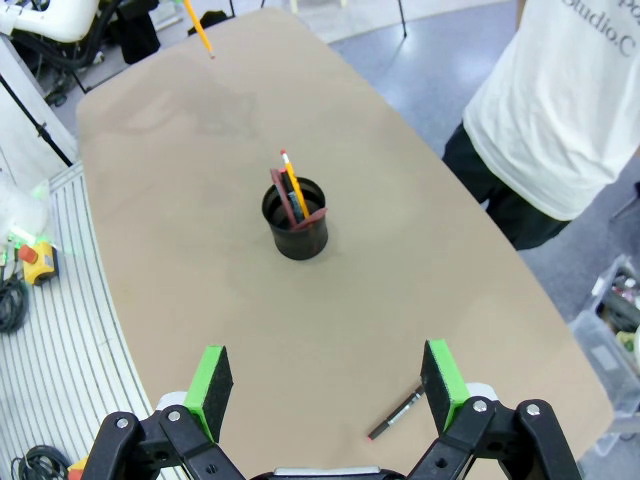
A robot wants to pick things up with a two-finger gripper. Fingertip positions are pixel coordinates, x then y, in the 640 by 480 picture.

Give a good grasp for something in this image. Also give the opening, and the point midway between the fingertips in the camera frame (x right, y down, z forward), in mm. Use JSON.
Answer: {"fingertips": [[267, 234], [331, 226]], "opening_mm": 85, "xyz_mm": [-26, -25, 474]}

